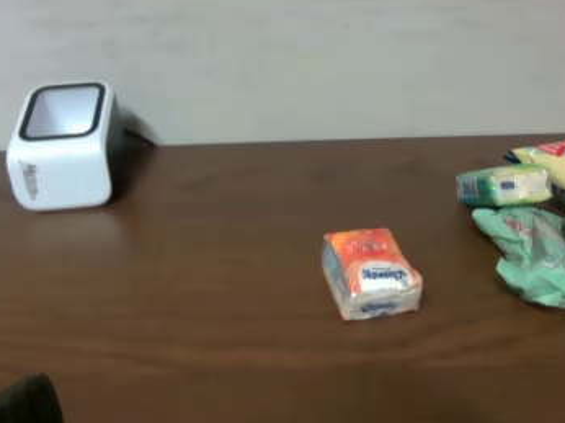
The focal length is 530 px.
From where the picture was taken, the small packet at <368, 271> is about 36 centimetres away.
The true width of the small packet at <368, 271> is 6 centimetres.
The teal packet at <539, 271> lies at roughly 36 centimetres from the camera.
